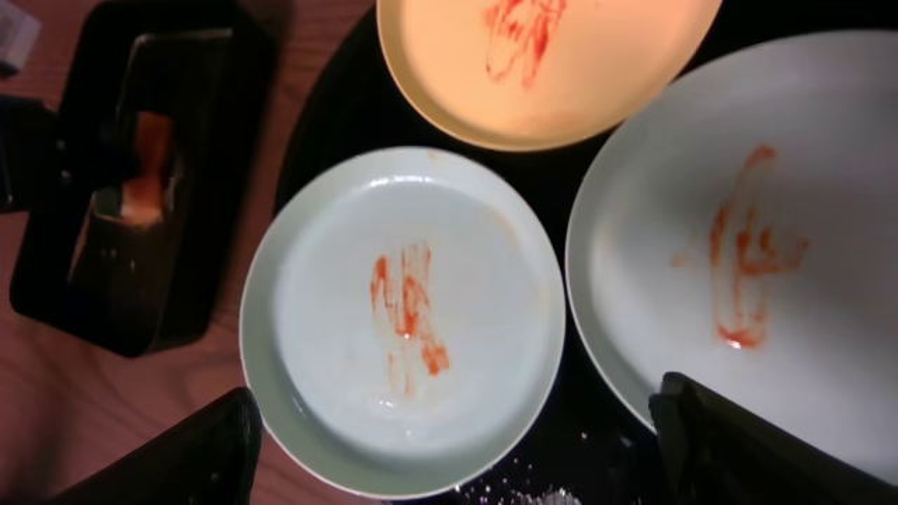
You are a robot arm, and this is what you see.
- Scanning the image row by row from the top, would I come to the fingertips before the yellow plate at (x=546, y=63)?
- No.
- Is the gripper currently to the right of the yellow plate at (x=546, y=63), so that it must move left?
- No.
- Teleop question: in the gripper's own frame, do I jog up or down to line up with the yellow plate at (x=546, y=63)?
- Up.
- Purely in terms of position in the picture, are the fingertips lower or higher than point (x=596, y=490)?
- Higher.
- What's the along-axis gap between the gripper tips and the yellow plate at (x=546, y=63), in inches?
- About 7.8 inches.
